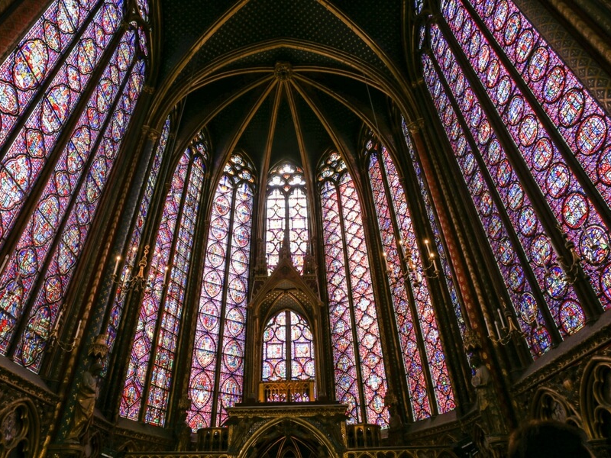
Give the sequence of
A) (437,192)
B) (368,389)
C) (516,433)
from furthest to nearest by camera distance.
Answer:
(368,389), (437,192), (516,433)

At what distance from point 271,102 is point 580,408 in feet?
53.4

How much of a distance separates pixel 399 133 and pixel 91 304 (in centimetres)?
1160

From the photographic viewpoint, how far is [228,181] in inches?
769

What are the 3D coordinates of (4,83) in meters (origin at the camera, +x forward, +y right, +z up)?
(8.05, -5.35, 2.58)

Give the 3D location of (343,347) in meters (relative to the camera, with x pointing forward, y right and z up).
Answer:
(15.39, 1.28, -4.02)

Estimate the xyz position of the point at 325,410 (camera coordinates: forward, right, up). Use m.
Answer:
(10.56, 0.47, -4.21)

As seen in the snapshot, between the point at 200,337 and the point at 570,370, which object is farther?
the point at 200,337

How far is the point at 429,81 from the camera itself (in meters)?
14.0

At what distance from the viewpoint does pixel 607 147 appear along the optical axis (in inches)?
275

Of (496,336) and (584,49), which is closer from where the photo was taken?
(584,49)

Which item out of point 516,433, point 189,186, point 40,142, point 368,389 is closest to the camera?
point 516,433

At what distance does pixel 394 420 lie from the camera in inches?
478

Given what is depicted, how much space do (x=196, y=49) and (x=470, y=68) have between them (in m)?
8.82

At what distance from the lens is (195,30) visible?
49.7 feet

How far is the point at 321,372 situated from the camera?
43.8 feet

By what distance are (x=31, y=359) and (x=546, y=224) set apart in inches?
386

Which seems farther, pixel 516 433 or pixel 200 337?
pixel 200 337

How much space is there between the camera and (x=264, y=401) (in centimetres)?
1191

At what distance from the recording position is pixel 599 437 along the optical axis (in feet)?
21.0

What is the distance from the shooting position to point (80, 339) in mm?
9344

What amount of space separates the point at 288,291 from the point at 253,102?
873 centimetres

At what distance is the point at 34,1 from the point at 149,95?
20.8ft
